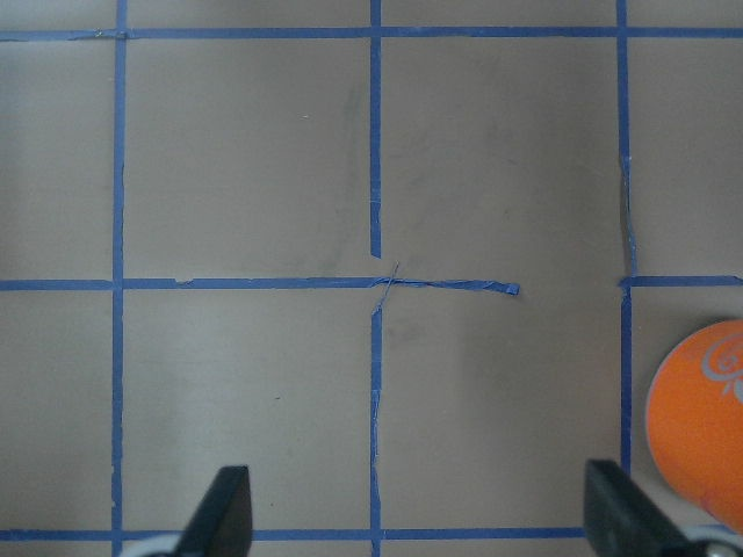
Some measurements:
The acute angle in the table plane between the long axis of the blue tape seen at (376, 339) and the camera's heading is 0 degrees.
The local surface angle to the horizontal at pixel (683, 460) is 89 degrees.
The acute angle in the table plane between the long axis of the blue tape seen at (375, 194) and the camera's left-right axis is 90 degrees.
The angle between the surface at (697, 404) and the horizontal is 89 degrees.
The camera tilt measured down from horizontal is 89 degrees.
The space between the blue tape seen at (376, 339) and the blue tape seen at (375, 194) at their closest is 4.6 centimeters.
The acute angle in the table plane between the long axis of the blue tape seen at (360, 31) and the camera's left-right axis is 0 degrees.
